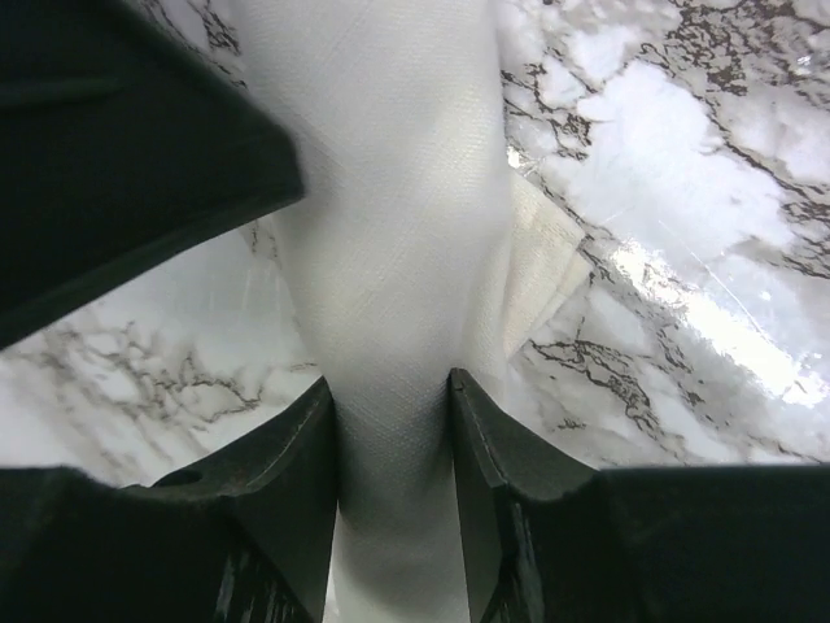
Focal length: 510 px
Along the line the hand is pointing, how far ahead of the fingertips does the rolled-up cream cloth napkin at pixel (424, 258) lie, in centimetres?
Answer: 1.1cm
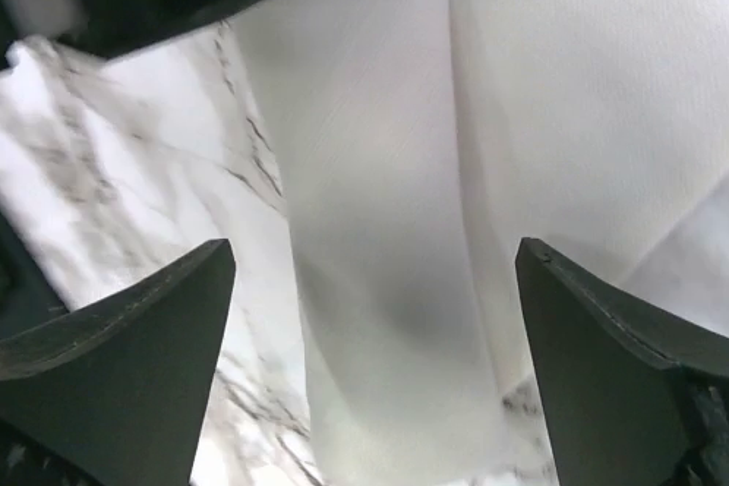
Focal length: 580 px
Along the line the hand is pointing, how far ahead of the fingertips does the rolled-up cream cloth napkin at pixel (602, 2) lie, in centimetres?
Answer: 4.1cm
